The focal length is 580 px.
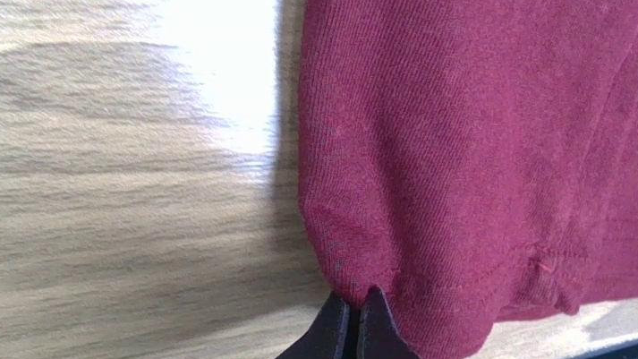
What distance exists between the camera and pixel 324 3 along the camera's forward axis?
118 millimetres

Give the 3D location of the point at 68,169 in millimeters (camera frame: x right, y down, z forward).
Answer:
(-47, -2, 115)

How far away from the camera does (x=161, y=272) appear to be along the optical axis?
133mm

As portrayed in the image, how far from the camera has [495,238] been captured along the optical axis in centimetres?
16.1

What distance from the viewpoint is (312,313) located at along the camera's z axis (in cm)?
15.7

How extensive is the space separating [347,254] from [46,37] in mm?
77

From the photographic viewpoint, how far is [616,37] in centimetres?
15.3

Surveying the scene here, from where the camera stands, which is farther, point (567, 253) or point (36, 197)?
point (567, 253)

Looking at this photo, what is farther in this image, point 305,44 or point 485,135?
point 485,135

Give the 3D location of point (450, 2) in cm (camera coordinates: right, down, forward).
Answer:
(2.8, -3.7, 12.4)

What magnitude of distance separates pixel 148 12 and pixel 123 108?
19mm

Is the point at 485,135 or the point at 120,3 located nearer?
the point at 120,3

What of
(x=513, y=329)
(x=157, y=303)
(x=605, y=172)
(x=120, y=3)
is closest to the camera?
(x=120, y=3)

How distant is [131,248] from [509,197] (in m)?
0.100

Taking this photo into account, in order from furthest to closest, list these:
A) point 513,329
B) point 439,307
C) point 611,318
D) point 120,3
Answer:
point 611,318 > point 513,329 > point 439,307 > point 120,3

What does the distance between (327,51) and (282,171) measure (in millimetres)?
29

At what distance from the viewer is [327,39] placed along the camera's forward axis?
0.396 ft

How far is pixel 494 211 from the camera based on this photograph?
156 mm

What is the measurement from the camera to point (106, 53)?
10.9 centimetres

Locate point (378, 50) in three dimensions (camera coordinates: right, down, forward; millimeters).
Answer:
(13, -27, 126)

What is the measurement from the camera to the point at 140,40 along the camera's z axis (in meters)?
0.111

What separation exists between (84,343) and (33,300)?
1.6cm

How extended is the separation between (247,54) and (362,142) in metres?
0.033
